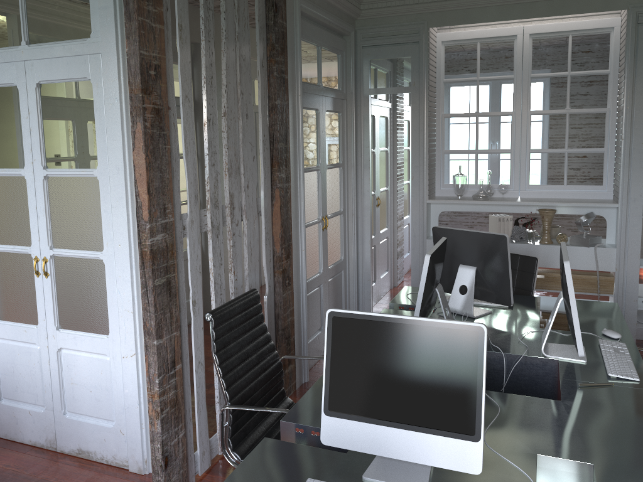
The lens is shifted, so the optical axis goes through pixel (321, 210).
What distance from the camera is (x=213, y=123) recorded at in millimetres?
2919

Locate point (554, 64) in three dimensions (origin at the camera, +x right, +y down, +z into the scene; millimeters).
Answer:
(1959, -1218, 4668)

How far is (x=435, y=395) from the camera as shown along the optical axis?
1.60 meters

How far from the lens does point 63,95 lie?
2.85 m

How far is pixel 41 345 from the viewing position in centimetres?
311

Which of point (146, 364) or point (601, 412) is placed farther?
point (146, 364)

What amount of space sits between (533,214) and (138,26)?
6998 millimetres

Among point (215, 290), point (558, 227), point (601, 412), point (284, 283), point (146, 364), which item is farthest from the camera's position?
point (558, 227)

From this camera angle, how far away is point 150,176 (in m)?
2.39

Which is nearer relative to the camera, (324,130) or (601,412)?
(601,412)

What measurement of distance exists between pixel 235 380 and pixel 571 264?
3.18m

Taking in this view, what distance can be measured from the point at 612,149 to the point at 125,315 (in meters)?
3.94

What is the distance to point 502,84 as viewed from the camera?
4838 millimetres

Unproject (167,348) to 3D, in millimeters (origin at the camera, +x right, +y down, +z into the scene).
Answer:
(-703, 633, 2534)

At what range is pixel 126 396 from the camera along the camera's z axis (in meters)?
2.91

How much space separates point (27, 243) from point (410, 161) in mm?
5088

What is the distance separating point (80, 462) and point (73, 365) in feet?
1.77

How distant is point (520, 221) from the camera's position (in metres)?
8.16

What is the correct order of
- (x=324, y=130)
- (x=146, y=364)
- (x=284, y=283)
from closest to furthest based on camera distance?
1. (x=146, y=364)
2. (x=284, y=283)
3. (x=324, y=130)

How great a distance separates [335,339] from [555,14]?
3.67m

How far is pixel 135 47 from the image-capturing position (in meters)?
2.31

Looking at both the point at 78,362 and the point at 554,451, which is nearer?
the point at 554,451

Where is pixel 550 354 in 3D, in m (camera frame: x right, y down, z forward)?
(1.05, 0.66, 2.55)
